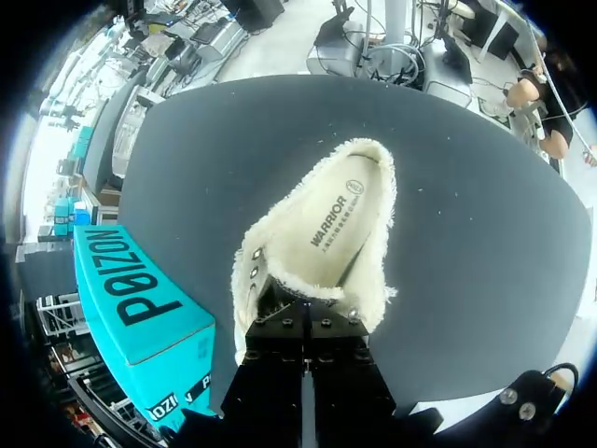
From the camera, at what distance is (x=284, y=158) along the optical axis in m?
0.217

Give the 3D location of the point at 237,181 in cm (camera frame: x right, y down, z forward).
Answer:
(-8.5, -6.2, 23.4)

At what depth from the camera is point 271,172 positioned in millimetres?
221

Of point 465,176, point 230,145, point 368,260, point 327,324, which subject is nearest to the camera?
point 327,324

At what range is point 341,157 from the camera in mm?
154

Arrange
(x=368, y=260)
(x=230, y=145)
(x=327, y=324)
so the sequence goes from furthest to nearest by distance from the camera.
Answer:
1. (x=230, y=145)
2. (x=368, y=260)
3. (x=327, y=324)

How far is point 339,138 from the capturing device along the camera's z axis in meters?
0.199

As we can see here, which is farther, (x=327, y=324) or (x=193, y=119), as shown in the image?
(x=193, y=119)

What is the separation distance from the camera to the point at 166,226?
0.278 m

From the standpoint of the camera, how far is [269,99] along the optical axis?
225mm

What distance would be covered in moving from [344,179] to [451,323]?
0.202 m

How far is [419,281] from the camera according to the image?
0.574 ft

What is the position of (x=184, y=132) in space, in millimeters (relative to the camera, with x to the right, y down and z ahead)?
(-218, -178, 274)

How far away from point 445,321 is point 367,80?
30.5 cm

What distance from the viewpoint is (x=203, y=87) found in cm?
26.9

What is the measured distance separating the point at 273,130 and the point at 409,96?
177 millimetres

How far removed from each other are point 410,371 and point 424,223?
7.11 inches

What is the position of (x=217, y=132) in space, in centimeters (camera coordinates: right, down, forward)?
(-13.1, -14.8, 24.8)

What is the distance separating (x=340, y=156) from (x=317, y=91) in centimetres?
13.0

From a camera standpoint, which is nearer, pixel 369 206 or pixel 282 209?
pixel 282 209

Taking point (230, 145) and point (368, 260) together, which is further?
point (230, 145)

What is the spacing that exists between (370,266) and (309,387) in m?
0.216

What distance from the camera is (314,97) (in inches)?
8.16
